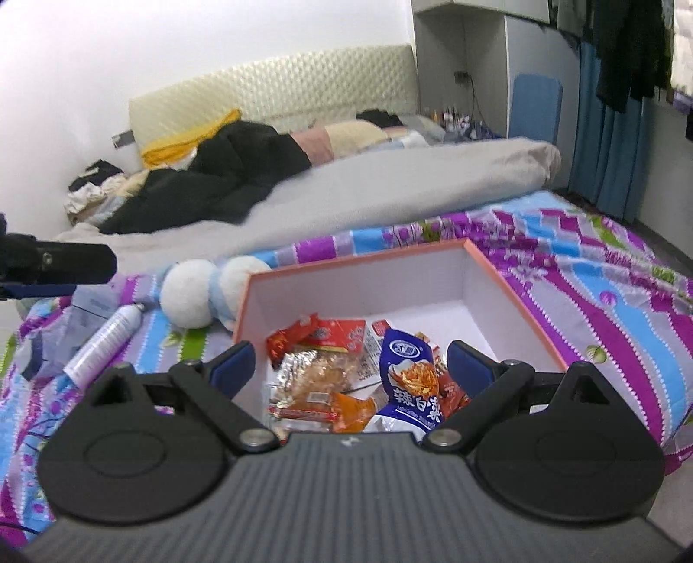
Along the optical axis, the spot at pixel (528,71) is offset behind the spot at pixel (273,420) by 109.7 cm.
Along the optical axis, the spot at pixel (505,101) is offset behind the spot at pixel (131,461) by 155.1 cm.
Along the optical axis, the spot at pixel (325,52) is offset behind the spot at pixel (304,314) by 108.8 cm.
The scene depth at the spot at pixel (351,273) is 47.9 cm.
